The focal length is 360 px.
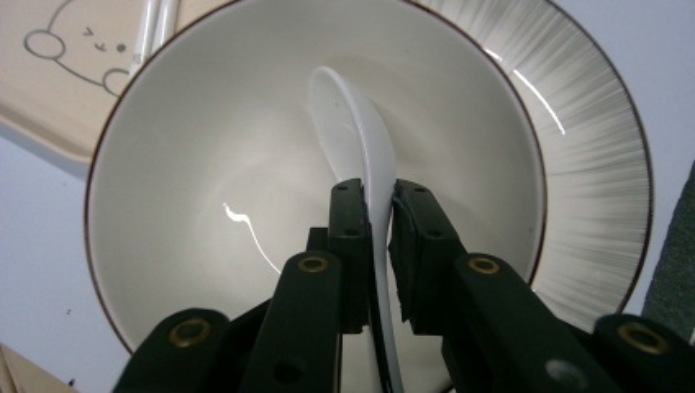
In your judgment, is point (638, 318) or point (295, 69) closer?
point (638, 318)

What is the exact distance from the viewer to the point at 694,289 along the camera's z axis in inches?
6.07

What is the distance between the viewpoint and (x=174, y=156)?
11.4 cm

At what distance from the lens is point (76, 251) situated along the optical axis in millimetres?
162

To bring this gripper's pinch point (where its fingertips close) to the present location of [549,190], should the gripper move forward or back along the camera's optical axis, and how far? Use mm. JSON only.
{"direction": "forward", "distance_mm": 39}

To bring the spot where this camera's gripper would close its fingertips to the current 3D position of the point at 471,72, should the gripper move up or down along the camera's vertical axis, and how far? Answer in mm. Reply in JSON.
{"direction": "up", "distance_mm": 41}

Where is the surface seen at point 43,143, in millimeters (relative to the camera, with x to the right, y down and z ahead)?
(-135, -24, 157)

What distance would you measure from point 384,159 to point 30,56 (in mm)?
190

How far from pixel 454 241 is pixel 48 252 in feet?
0.599

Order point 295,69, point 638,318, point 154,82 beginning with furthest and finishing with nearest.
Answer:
1. point 295,69
2. point 154,82
3. point 638,318

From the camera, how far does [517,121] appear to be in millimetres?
97

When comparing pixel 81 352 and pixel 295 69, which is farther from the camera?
pixel 81 352

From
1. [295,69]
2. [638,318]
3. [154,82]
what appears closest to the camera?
[638,318]

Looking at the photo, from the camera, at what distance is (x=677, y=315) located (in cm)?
15.3

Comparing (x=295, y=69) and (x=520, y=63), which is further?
(x=520, y=63)

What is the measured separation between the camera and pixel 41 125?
0.170 m

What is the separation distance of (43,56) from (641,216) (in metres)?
0.273

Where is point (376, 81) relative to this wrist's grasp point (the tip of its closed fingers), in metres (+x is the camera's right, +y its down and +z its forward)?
(0.001, -0.045, 0.007)

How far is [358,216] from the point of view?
87 millimetres

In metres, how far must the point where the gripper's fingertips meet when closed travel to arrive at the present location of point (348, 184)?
0.013

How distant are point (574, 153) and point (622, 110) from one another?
0.86 inches

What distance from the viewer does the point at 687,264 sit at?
156 millimetres

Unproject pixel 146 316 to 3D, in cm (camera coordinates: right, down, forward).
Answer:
(-5.8, 3.5, 10.2)

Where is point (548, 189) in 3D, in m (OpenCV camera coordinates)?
(0.086, -0.003, 0.152)

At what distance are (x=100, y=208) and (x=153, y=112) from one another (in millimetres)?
30

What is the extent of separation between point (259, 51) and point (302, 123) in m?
0.036

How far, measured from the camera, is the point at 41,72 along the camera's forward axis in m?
0.175
